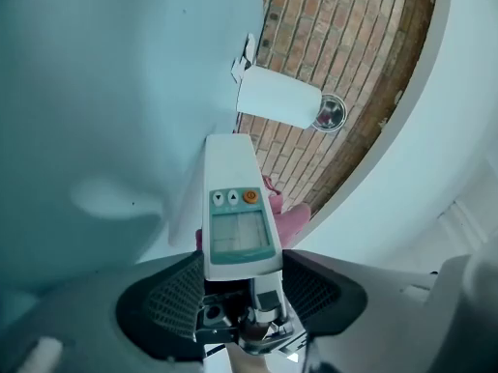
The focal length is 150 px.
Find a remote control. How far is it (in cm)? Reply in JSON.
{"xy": [237, 209], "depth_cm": 9.9}
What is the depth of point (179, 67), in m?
0.078
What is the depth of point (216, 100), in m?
0.188
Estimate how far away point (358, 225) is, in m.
0.847
